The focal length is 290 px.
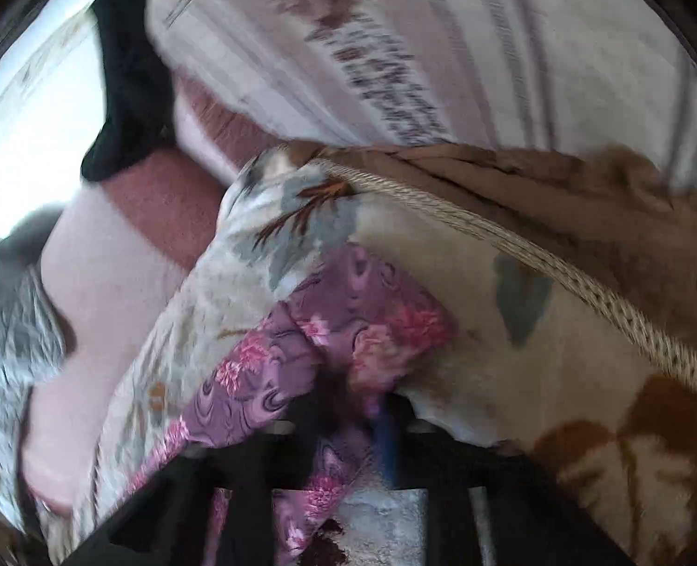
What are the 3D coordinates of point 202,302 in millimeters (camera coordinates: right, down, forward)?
(-122, 16, 220)

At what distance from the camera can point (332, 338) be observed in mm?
113

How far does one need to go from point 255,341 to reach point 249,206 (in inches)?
6.94

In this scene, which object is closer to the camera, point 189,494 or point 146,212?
point 189,494

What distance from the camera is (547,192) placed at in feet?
0.350

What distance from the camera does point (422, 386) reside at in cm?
10.4

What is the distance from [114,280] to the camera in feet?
0.788

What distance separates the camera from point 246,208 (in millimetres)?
264

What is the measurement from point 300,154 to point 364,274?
0.203 meters

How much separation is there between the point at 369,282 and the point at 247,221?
173 millimetres

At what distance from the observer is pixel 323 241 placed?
174 mm

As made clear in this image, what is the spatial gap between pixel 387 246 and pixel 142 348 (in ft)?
0.992

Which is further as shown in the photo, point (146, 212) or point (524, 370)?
point (146, 212)

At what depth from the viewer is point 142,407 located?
0.198 meters

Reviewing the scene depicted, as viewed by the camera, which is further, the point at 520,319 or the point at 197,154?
the point at 197,154

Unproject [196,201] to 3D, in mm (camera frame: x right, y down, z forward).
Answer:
(-178, -98, 295)

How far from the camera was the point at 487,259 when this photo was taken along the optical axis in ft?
0.394

